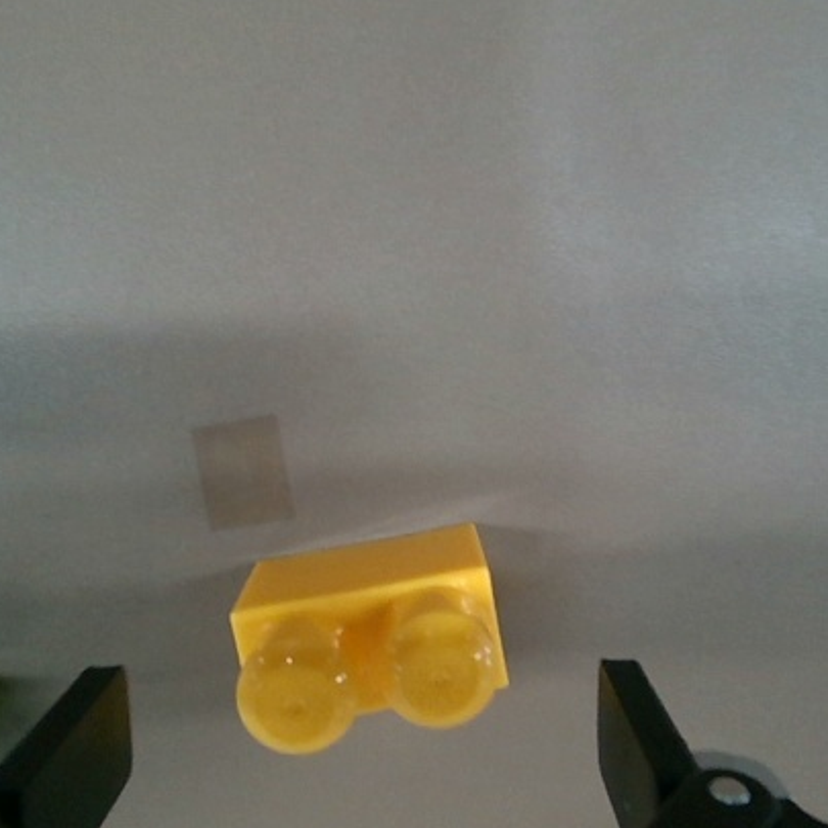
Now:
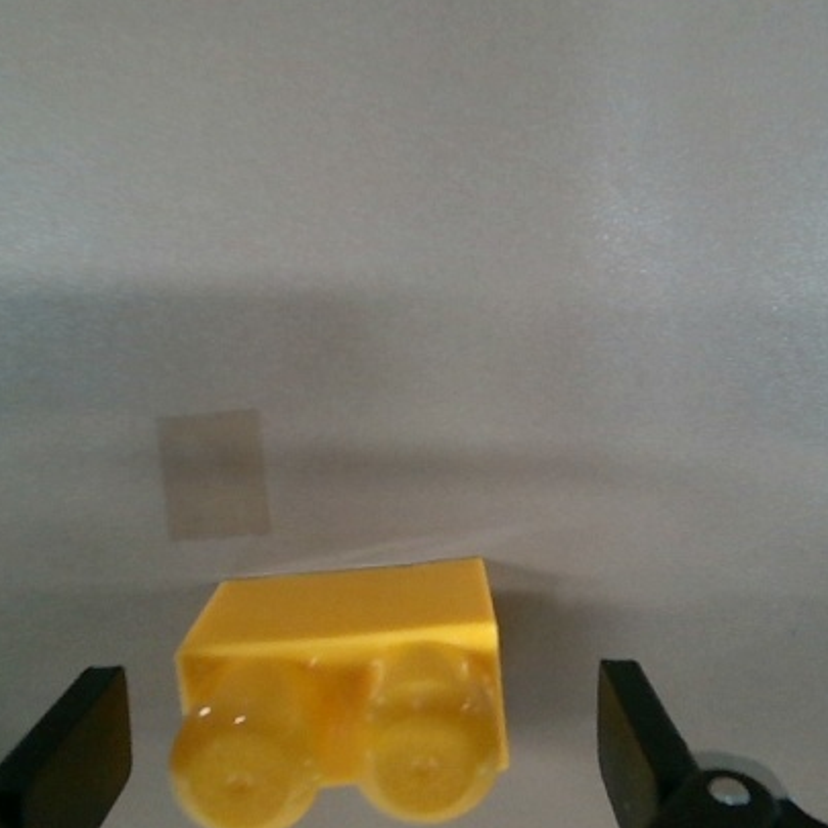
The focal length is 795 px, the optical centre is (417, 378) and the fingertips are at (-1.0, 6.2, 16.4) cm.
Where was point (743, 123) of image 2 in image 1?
[657, 144]
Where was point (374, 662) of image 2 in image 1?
[391, 606]
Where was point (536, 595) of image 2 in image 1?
[522, 549]
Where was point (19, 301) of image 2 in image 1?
[67, 340]
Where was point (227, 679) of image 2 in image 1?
[274, 631]
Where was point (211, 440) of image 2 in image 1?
[238, 443]
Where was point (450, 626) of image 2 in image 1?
[450, 573]
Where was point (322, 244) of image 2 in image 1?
[317, 272]
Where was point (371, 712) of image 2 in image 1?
[392, 643]
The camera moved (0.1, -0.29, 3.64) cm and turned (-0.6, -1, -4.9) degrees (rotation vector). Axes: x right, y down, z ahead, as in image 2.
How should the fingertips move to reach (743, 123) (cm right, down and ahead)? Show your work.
Same point in image 1: (657, 144)
Lens distortion: small
With the camera's turn undone = (657, 144) rotated by (0.6, 1, 4.9) degrees = (693, 156)
Parallax in x = 693 - 743 = -50 px
Pixels from centre = 693 - 417 = 276 px
Depth = (focal length × move right - pixels from centre × move ahead) / parallax = (795 × 0.1 - 276 × 3.64) / (-50) = (79.5 - 1004.64) / (-50) = -925.14 / (-50) = 18.5 cm
Right of the camera = (x - centre x) × depth / focal length = (743 - 417) × 18.5 / 795 = 7.6 cm
Down from the camera = (y - centre y) × depth / focal length = (123 - 378) × 18.5 / 795 = -5.9 cm
From the fingertips = (right, down, depth) - fingertips = (7.6, -5.9, 18.5) - (-1.0, 6.2, 16.4) = (8.6, -12.1, 2.1) cm
Between the fingers? no
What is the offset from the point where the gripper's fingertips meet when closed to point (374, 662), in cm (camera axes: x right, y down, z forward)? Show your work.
Same point in image 1: (391, 606)
Lens distortion: small
With the camera's turn undone = (391, 606) rotated by (0.6, 1, 4.9) degrees = (386, 594)
Parallax in y = 594 - 662 = -68 px
Pixels from centre = 594 - 378 = 216 px
Depth = (focal length × move down - pixels from centre × move ahead) / parallax = (795 × (-0.29) - 216 × 3.64) / (-68) = (-230.55 - 786.24) / (-68) = -1016.79 / (-68) = 15.0 cm
Right of the camera = (x - centre x) × depth / focal length = (374 - 417) × 15.0 / 795 = -0.8 cm
Down from the camera = (y - centre y) × depth / focal length = (662 - 378) × 15.0 / 795 = 5.4 cm
From the fingertips = (right, down, depth) - fingertips = (-0.8, 5.4, 15.0) - (-1.0, 6.2, 16.4) = (0.2, -0.8, -1.4) cm
Between the fingers? yes
